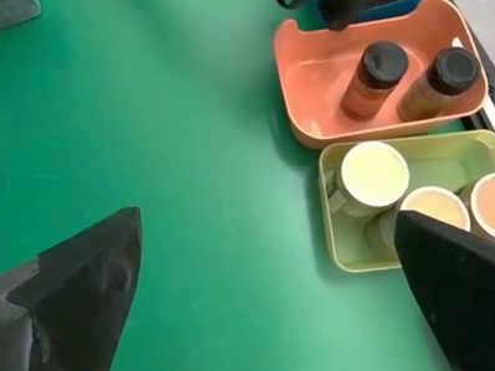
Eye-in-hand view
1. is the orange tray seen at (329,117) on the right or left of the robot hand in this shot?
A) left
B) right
B
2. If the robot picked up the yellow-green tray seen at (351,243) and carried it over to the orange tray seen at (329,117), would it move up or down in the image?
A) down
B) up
B
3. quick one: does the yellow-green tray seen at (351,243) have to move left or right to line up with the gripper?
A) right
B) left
B
